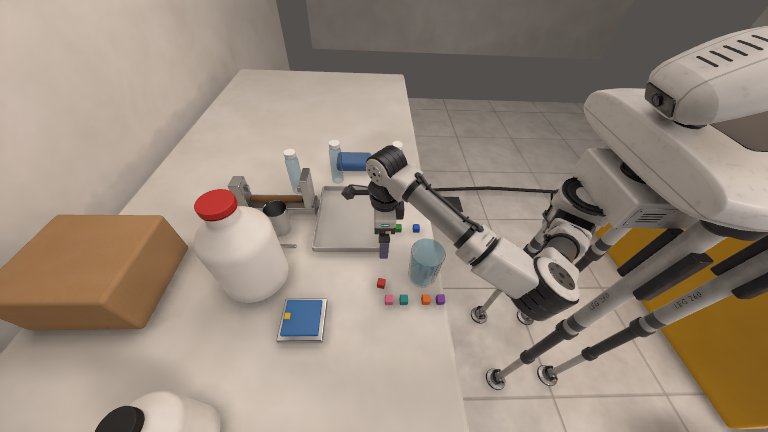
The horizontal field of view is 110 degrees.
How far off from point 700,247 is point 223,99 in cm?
188.8

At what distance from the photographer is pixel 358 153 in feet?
3.702

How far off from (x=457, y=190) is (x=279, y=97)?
155.8 cm

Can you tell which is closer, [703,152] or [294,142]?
[703,152]

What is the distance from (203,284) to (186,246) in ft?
0.482

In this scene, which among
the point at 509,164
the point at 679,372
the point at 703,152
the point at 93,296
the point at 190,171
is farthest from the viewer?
the point at 509,164

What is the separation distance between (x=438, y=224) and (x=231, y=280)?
488 millimetres

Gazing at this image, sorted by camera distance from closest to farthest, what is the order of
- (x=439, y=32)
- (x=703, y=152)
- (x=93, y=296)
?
(x=703, y=152) → (x=93, y=296) → (x=439, y=32)

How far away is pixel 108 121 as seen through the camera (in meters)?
0.969

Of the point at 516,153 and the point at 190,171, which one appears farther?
the point at 516,153

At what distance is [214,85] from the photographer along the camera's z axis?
1.618 metres

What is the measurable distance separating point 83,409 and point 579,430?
1823 mm

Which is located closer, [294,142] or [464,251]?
[464,251]

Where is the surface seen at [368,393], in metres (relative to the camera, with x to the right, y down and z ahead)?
(-0.034, 0.390, 0.603)

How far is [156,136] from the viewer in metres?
1.185

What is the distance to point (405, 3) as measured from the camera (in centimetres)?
424.4

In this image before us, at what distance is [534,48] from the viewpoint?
475.7 cm

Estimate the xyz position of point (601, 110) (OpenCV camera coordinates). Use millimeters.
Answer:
(513, -249, 647)

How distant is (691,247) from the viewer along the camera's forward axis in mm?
557

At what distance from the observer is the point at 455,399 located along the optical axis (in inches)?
23.69

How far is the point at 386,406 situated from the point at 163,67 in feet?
5.213

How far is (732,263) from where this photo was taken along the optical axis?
692 mm

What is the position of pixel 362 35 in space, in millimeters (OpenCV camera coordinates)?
(-357, -2995, 4547)
